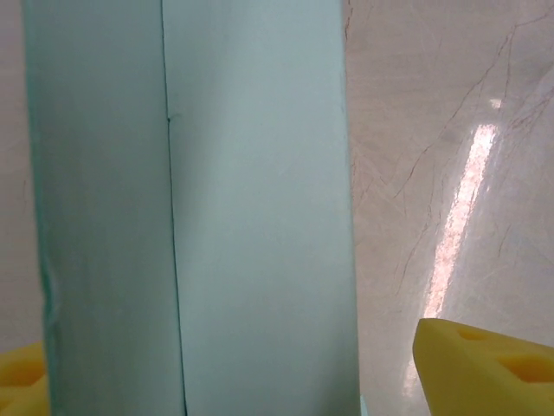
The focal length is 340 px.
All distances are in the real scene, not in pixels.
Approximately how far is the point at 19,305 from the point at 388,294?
199 millimetres

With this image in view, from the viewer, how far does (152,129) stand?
0.07 metres

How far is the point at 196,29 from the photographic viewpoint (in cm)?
7.0

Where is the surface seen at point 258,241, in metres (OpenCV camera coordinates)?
(-0.003, 0.007, 0.071)

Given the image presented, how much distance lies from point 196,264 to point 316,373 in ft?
0.12

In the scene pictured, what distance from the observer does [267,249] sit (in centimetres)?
7.2

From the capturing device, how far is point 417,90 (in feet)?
0.57

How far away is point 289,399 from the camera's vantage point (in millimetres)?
73

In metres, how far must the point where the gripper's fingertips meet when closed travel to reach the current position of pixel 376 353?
0.11

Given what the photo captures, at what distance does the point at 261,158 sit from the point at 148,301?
3.6 cm

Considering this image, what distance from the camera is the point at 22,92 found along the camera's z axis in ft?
0.59

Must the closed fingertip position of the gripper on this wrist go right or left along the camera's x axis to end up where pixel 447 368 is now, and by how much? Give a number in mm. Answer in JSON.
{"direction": "right", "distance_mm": 40}

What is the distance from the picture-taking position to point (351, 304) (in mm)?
74

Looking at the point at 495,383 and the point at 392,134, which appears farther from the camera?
the point at 392,134

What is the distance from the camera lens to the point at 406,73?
17.3 cm

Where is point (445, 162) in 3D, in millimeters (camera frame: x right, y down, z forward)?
(89, -24, 173)

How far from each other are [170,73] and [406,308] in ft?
0.53

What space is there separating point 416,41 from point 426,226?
95mm

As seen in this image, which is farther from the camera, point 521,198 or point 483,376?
point 521,198

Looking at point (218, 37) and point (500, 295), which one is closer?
point (218, 37)

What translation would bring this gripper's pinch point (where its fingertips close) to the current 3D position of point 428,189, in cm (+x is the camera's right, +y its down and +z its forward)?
(7.9, -4.5, 8.1)

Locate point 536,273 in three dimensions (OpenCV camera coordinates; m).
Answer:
(0.136, 0.033, 0.173)

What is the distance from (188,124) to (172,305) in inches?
1.45

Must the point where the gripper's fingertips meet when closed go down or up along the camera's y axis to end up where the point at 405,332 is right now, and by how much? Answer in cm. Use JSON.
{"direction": "down", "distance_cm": 2.9}

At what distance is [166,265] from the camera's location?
0.07 meters
